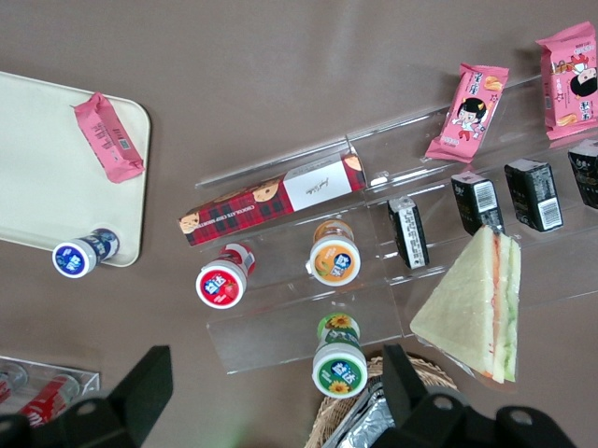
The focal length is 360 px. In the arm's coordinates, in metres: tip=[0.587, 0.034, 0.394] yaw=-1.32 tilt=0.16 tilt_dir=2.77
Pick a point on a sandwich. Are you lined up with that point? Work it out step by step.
Sandwich: at (468, 317)
Going straight down, the gripper lands at: (322, 190)
Error right in the picture: about 0.149 m
Error up in the picture: about -0.089 m
Picture right, in the arm's axes = (cos(yaw), sin(yaw)) = (cos(-1.32), sin(-1.32)) = (0.248, -0.969)
Picture up, in the arm's axes = (-sin(yaw), cos(yaw)) = (0.969, 0.248)
Move = error right * picture right + error up * picture up = 0.149 * (0.248, -0.969) + (-0.089) * (0.969, 0.248) = (-0.049, -0.166) m
New position = tip + move = (0.587, 0.034) + (-0.049, -0.166) = (0.538, -0.132) m
Length of the move = sqrt((-0.049)^2 + (-0.166)^2) = 0.173 m
Lined up (within 0.02 m)? 0.173 >= 0.02, so no
